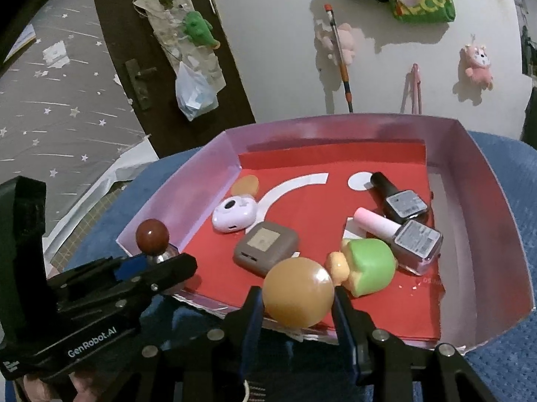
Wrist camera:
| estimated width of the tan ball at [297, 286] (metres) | 0.04 |
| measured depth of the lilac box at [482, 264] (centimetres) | 13 |
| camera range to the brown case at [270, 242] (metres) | 0.19 |
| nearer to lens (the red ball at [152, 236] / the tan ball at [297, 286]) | tan ball |
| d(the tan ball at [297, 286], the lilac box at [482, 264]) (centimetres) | 14 |
